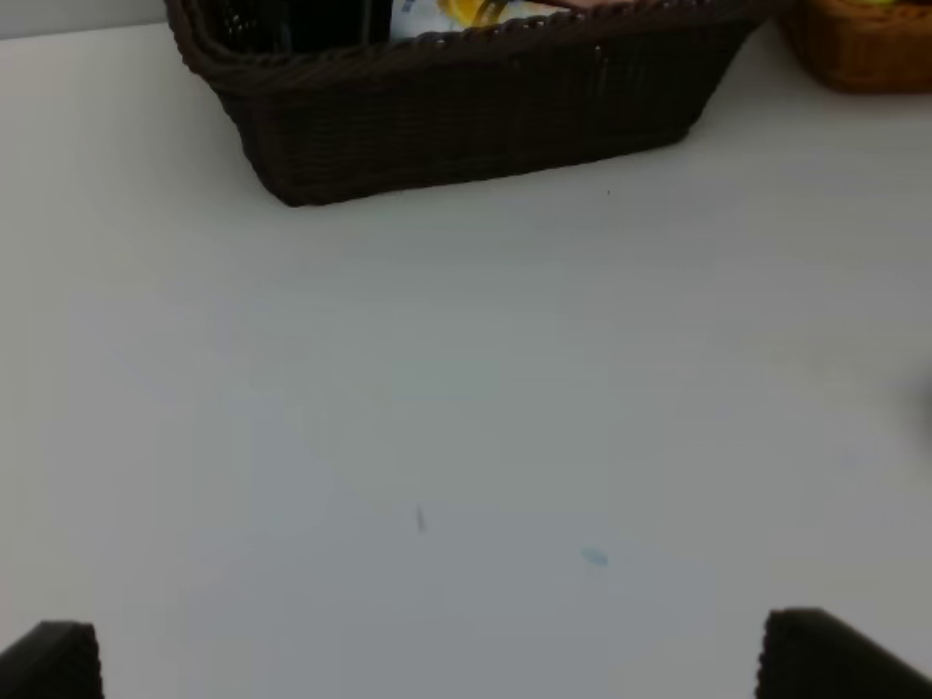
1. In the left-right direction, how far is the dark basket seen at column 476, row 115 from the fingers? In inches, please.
Right 1.4in.
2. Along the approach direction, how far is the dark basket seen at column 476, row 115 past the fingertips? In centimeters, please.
Around 41.9cm.
